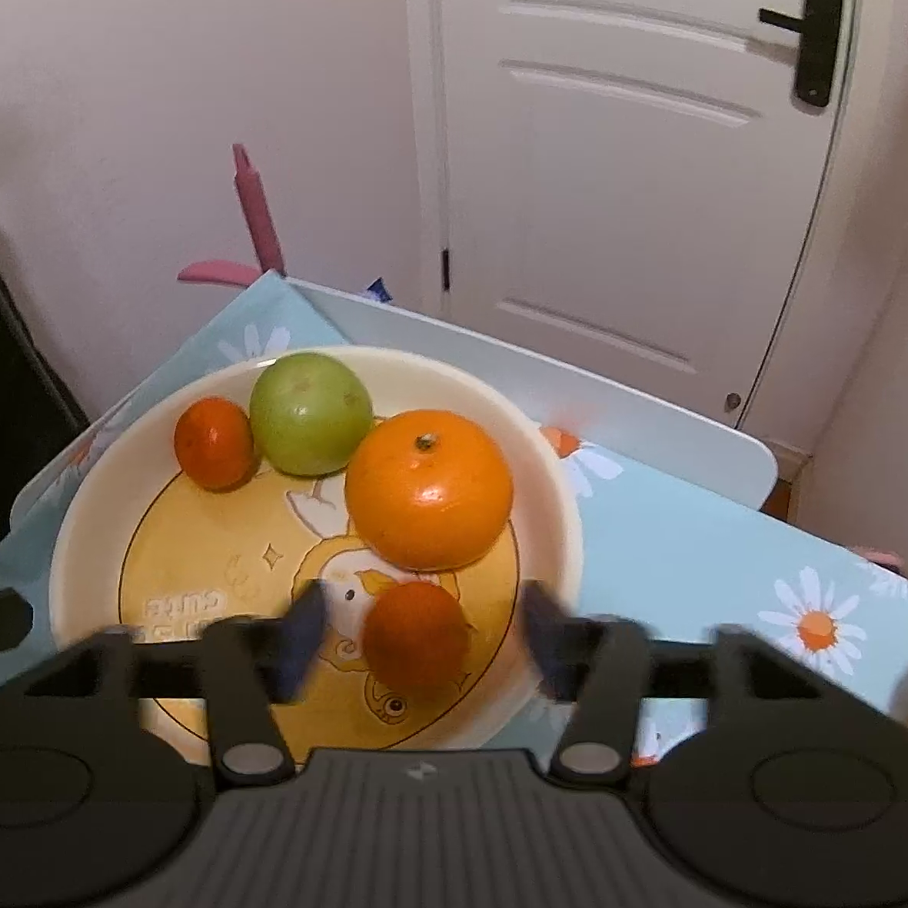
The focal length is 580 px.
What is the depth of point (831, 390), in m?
0.977
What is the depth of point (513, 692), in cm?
15.7
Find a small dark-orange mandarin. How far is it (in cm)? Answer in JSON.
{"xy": [216, 442], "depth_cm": 23.2}
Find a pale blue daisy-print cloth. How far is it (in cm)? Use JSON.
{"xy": [681, 538], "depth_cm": 22.8}
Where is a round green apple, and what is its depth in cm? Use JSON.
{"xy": [310, 411], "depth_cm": 22.6}
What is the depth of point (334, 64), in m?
0.841
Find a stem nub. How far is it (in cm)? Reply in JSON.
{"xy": [426, 441], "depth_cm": 19.7}
